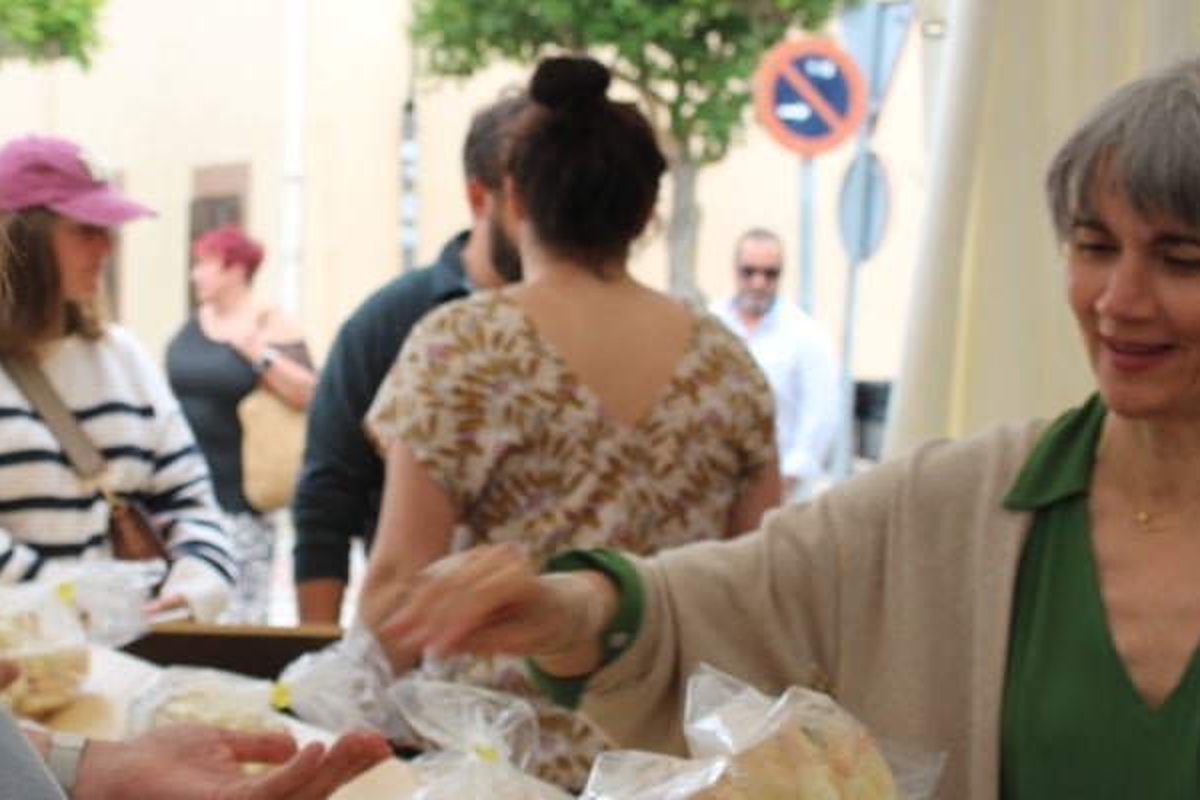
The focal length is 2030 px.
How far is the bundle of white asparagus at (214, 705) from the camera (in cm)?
288.1
